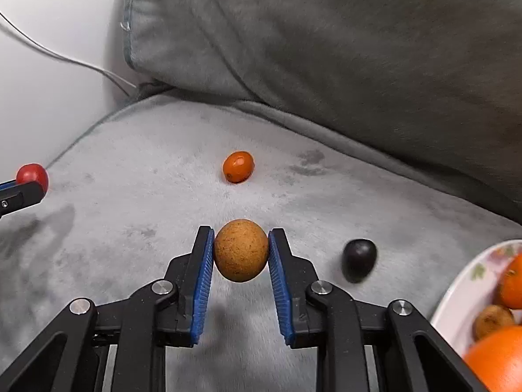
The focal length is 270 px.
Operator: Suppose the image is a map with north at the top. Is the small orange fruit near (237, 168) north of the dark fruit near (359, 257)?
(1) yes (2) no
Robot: 1
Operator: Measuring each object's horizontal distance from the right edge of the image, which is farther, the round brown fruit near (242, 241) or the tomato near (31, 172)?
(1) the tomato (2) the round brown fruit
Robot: 1
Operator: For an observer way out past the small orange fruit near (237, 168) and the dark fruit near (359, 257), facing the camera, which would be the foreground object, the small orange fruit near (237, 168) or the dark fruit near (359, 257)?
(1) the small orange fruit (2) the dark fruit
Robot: 1
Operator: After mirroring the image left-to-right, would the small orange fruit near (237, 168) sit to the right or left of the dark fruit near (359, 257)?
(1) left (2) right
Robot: 2
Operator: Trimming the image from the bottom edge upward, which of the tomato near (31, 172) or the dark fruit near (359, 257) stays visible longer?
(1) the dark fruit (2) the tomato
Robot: 2
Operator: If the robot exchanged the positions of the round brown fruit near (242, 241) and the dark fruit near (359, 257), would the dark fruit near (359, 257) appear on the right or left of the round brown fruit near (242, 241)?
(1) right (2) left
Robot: 2
